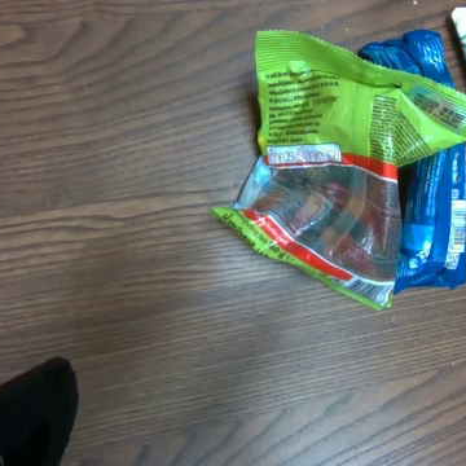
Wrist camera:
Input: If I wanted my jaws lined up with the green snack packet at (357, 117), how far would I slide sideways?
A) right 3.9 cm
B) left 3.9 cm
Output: A
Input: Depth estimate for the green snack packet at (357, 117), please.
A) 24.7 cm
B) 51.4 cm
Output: A
